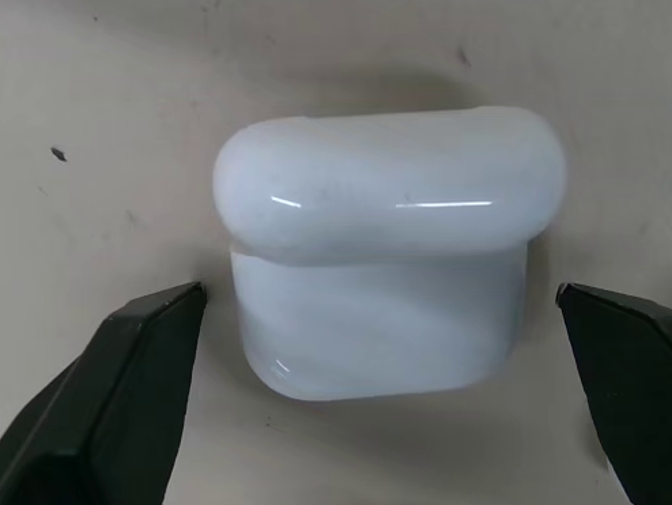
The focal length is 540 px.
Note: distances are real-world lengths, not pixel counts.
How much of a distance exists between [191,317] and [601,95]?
0.261 ft

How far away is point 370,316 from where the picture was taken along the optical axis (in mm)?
86

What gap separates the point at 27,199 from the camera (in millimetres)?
91

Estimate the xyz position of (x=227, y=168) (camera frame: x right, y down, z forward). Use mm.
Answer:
(-14, -11, 72)

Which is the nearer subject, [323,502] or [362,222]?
[362,222]

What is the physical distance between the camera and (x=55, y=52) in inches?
3.34

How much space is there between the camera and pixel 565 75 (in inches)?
3.54

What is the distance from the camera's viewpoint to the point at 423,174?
7.0 cm

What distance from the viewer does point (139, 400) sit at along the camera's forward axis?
0.069 m

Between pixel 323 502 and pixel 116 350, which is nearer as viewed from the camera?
pixel 116 350

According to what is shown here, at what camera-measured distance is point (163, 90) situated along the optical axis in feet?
0.286

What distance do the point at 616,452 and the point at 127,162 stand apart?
9.2cm

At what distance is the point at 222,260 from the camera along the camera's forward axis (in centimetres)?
9.7

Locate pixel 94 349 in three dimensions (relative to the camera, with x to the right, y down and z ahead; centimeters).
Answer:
(-3.2, 1.3, 7.0)

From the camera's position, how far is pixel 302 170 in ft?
0.227

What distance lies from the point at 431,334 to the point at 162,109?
5.7cm

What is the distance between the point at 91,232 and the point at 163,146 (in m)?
0.020

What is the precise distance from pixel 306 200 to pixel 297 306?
0.073 ft

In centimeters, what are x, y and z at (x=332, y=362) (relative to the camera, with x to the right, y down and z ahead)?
(-0.1, 1.9, 8.9)

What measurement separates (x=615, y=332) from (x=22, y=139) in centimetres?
10.1
